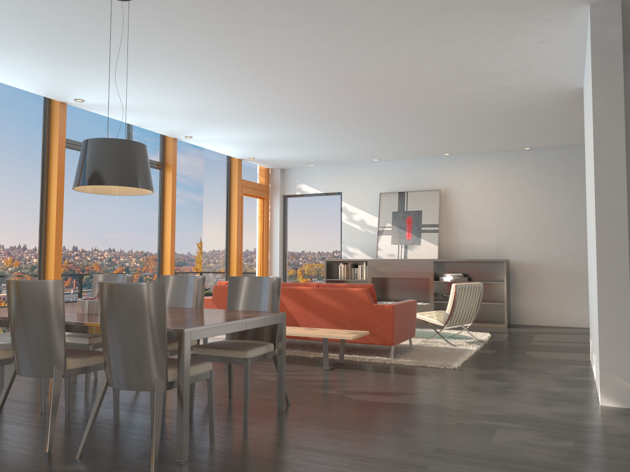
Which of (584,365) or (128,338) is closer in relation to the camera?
(128,338)

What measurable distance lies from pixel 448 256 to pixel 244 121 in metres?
4.77

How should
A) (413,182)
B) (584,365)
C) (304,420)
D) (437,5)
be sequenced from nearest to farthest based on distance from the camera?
(304,420) < (437,5) < (584,365) < (413,182)

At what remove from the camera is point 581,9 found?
4.44 meters

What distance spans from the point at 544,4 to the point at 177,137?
20.3 feet

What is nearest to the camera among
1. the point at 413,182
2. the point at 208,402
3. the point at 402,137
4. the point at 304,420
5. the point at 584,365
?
the point at 208,402

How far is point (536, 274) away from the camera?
31.9 ft

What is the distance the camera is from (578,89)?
6457 millimetres

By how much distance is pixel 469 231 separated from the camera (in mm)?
10237

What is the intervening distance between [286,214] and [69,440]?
350 inches

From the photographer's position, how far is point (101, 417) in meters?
3.77

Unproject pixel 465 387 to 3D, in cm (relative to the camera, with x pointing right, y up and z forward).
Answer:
(131, -136, 474)

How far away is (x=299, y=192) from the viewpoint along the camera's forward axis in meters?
11.8

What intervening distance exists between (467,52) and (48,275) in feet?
18.5

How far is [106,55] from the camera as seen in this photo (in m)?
5.46

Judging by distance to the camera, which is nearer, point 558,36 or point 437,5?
point 437,5

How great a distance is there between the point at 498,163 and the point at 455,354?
16.2 feet

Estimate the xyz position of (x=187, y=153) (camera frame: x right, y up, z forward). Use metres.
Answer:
(-2.27, 1.38, 9.68)

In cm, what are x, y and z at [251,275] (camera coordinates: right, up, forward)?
(-132, -91, 1139)

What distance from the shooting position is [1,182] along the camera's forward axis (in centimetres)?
650

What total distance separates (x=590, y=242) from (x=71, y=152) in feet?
21.2

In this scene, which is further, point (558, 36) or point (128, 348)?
point (558, 36)

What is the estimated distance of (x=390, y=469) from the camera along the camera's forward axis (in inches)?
112
